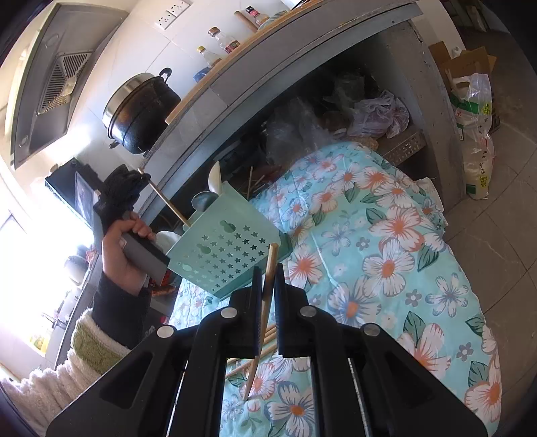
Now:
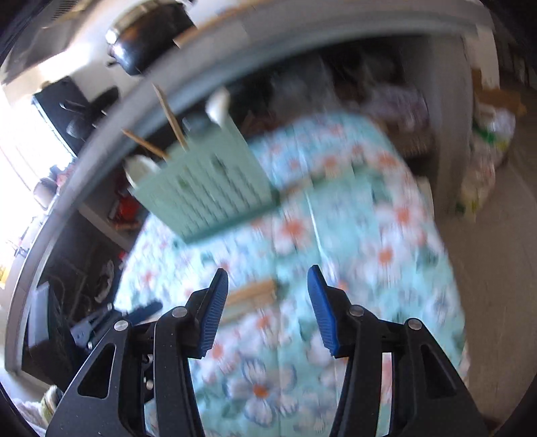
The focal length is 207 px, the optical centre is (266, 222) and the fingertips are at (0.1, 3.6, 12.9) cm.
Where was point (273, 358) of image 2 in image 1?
[304, 378]
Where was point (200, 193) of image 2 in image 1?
[219, 253]
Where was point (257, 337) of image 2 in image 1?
[288, 364]
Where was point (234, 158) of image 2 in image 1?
[241, 219]
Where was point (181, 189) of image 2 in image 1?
[203, 253]
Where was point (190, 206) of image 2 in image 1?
[214, 265]
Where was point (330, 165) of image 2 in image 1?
[326, 199]
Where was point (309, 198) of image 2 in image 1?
[313, 235]
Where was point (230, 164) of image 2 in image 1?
[239, 225]
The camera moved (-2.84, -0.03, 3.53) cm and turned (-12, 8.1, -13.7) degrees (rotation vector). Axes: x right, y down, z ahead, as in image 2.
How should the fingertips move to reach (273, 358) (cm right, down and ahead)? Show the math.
In image 1: (304, 378)
Lens distortion: too large to triangulate
Depth ≈ 16.1 cm
Right of the camera ≈ 0.7 cm
Down from the camera ≈ 12.6 cm
From the fingertips = (right, down, depth) − fingertips = (0.7, 12.6, 16.1) − (0.1, 3.6, 12.9) = (0.6, 9.0, 3.2) cm
Would the fingertips close on that exact spot? no
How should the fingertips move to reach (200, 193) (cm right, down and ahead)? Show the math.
In image 1: (219, 253)
Lens distortion: too large to triangulate
Depth ≈ 26.5 cm
Right of the camera ≈ -8.8 cm
Down from the camera ≈ -3.9 cm
From the fingertips = (right, down, depth) − fingertips = (-8.8, -3.9, 26.5) − (0.1, 3.6, 12.9) = (-8.9, -7.5, 13.6) cm
Would the fingertips close on that exact spot? no
